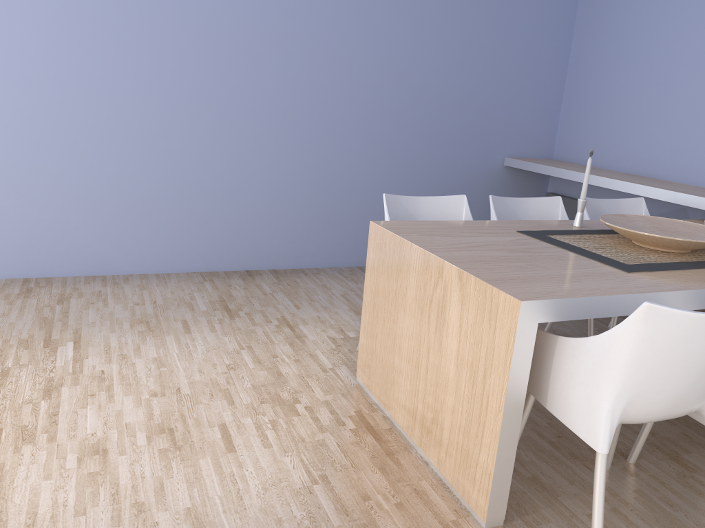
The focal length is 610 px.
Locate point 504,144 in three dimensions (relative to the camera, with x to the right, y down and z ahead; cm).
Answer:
(117, -91, 467)

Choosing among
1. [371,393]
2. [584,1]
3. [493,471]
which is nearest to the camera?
[493,471]

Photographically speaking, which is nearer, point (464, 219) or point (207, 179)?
point (464, 219)

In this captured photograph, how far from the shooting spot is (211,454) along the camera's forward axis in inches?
81.5

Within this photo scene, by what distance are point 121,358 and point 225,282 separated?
1224 mm

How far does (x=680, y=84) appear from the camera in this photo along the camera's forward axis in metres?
3.79

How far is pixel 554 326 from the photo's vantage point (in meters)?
3.57

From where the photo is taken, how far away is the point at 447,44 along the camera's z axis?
168 inches

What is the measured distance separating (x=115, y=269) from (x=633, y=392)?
10.5 ft

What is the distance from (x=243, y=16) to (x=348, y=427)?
2.62 metres

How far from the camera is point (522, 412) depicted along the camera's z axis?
174cm

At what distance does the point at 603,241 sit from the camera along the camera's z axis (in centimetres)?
246

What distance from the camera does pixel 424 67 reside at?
4245 mm

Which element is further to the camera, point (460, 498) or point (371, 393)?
point (371, 393)

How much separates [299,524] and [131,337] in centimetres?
154

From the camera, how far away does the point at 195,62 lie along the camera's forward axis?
3.68 m

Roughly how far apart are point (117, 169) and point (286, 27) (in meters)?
1.36

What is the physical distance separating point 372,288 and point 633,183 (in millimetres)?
1990

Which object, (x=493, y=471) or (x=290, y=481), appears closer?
(x=493, y=471)

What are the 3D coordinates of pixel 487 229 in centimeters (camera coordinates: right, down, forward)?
(55, -14, 251)

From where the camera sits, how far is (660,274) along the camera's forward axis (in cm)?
202

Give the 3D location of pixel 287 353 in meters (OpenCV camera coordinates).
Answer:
(-0.31, 0.43, 2.91)

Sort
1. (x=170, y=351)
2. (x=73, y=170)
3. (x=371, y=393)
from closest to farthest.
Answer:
(x=371, y=393)
(x=170, y=351)
(x=73, y=170)
